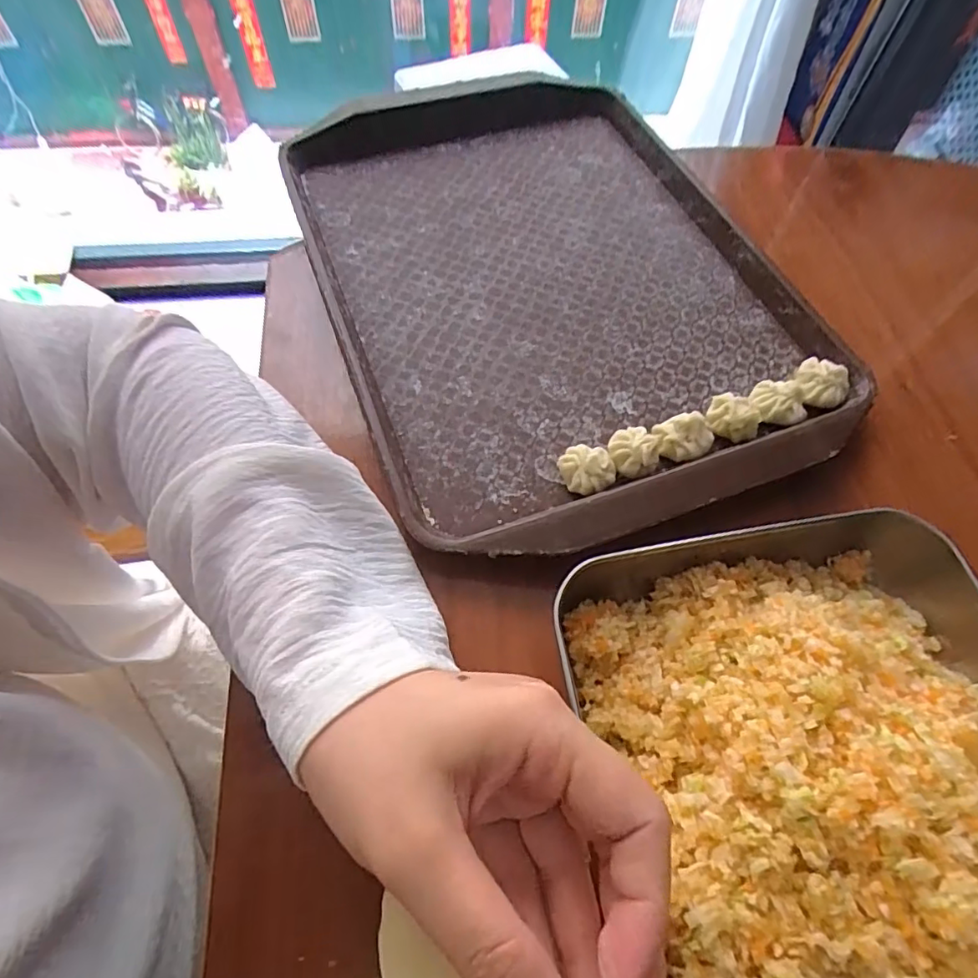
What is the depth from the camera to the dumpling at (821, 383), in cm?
34.6
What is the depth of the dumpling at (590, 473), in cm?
31.4
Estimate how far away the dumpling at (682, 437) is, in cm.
32.7
